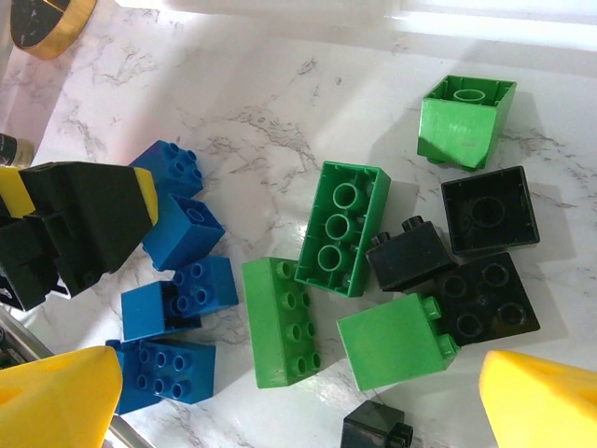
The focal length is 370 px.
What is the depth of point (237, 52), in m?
0.27
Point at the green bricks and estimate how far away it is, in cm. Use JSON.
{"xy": [343, 227], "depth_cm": 18.8}
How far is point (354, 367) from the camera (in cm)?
15.8
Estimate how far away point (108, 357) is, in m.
0.09
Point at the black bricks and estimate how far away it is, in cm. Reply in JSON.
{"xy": [484, 299], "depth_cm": 14.7}
